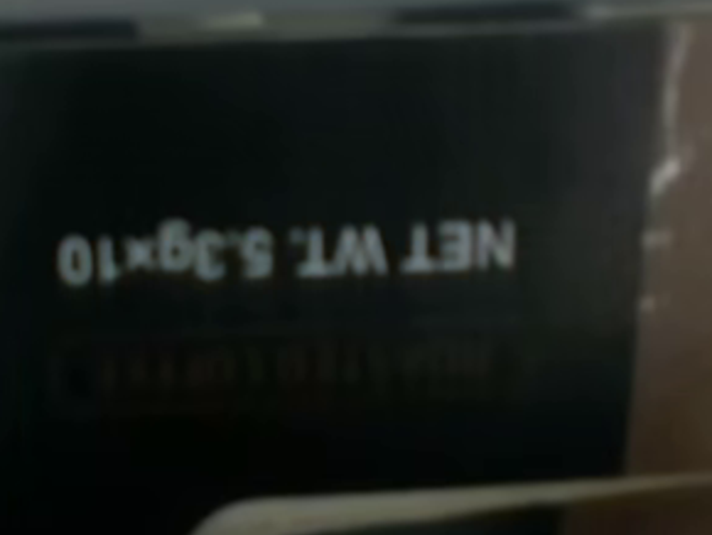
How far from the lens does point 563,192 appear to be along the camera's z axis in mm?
79

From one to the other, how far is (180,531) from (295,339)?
13 millimetres

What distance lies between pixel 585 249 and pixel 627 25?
0.012 meters

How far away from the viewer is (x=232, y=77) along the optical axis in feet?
0.242

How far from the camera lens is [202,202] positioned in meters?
0.076

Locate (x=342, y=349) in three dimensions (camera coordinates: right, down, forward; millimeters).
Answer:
(-1, 4, 80)

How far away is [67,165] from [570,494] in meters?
0.034

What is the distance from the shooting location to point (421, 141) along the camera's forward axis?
0.077 metres

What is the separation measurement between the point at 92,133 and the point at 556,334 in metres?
0.027

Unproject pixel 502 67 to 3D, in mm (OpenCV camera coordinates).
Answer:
(7, -10, 76)

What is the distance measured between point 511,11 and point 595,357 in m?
0.019

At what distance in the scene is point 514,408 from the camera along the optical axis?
8.3cm

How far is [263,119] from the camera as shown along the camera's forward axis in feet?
0.245

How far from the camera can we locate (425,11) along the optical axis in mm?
75

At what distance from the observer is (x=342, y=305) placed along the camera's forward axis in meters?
0.079

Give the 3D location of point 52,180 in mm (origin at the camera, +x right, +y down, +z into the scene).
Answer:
(-15, -4, 74)

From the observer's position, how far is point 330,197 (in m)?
0.077
